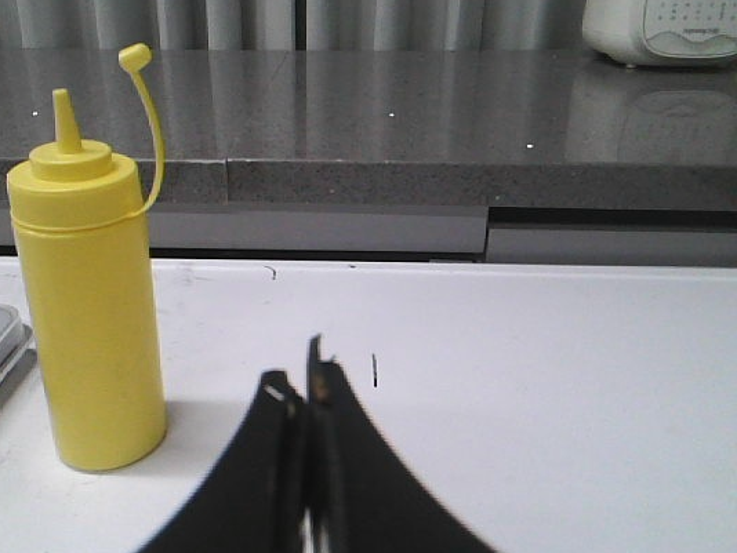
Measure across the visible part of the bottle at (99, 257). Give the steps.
Actual span ≈ 6.0 cm
Edges: (20, 258), (148, 257)
Apparent span = √((148 - 20)² + (258 - 257)²) = 128 px
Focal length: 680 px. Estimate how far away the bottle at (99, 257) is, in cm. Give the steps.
Distance = focal length × actual span / apparent span = 680 × 6.0 / 128 = 31.9 cm
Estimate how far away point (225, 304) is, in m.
0.543
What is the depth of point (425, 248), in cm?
61.0
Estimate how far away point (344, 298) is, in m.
0.547
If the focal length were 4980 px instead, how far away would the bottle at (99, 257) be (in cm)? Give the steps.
Distance = focal length × actual span / apparent span = 4980 × 6.0 / 128 = 233.4 cm
